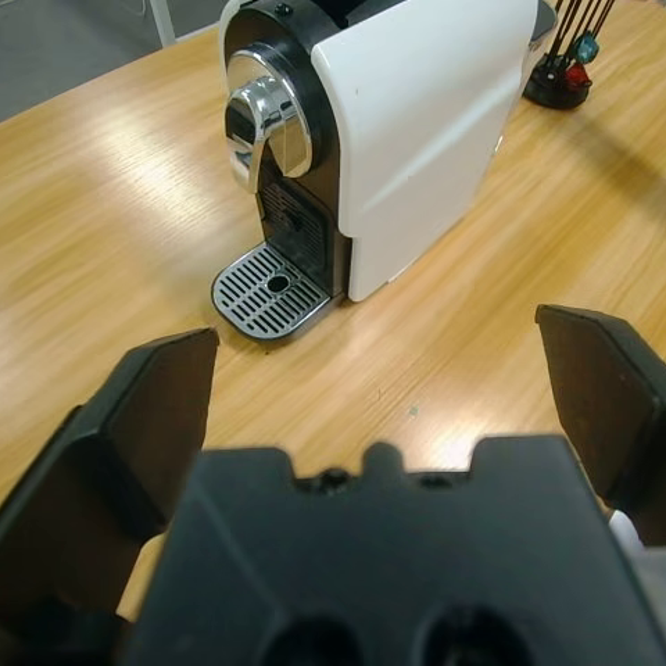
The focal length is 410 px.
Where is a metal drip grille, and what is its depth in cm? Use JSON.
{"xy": [262, 294], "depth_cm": 34.6}
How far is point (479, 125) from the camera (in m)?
0.309
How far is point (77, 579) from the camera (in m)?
0.070
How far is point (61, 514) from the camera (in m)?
0.068
